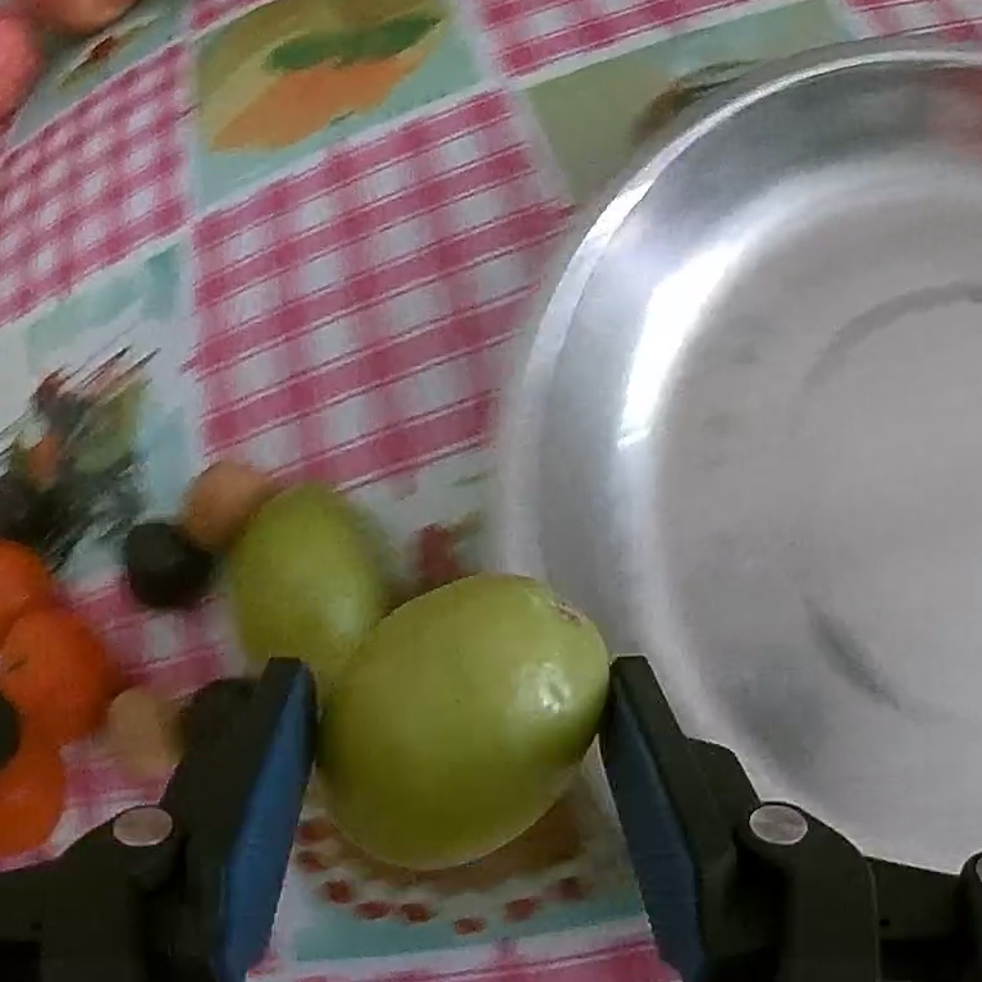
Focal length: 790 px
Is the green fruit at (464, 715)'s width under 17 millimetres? No
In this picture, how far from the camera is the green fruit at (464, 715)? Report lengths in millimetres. 103 millimetres
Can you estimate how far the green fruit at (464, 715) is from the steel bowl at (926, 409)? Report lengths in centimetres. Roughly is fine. 14 centimetres
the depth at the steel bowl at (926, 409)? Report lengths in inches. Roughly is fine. 6 inches
